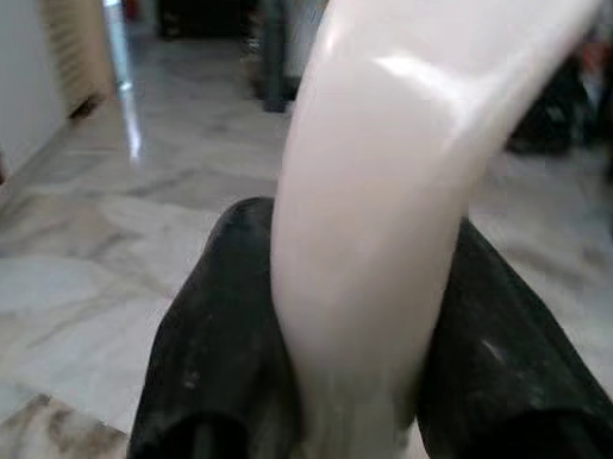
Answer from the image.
Tell me the distance from the viewpoint to the smooth white handle located at <398, 138>. Measure in centimetres. Reply in plain English.
Answer: It's roughly 8.4 centimetres from the lens.
How far would I have to move to get from the spot at pixel <45, 406> to the smooth white handle located at <398, 138> in a straight line? Measure in centimetres. Reply in plain English.
Answer: It comes to 108.5 centimetres.
Check if the spot at pixel <431, 325> is closer to camera than the spot at pixel <45, 406>.
Answer: yep
Quick one: depth of the spot at pixel <338, 448>? Measure in centimetres. Reply in plain English.
Answer: I'd say 7.0 centimetres.
Is the spot at pixel <296, 349> nearer to the camera than the spot at pixel <14, 408>, or the other way round? Reply in plain English.
Answer: The closer one is the spot at pixel <296, 349>.
the spot at pixel <376, 163> further than 5.8 centimetres from cam
Answer: yep
